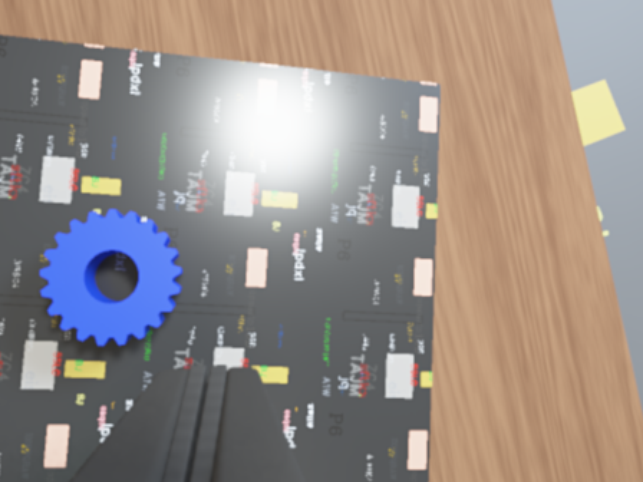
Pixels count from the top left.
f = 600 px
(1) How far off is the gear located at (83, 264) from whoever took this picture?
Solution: Approximately 0.166 metres.
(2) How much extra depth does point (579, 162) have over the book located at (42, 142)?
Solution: Approximately 0.050 metres.
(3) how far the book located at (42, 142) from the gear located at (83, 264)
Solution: Approximately 0.046 metres.
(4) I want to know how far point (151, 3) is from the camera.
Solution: Approximately 0.204 metres.
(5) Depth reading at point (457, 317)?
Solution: Approximately 0.220 metres.
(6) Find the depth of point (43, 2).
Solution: Approximately 0.197 metres.
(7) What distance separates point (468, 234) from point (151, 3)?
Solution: Approximately 0.140 metres.
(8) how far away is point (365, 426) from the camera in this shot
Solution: Approximately 0.199 metres.
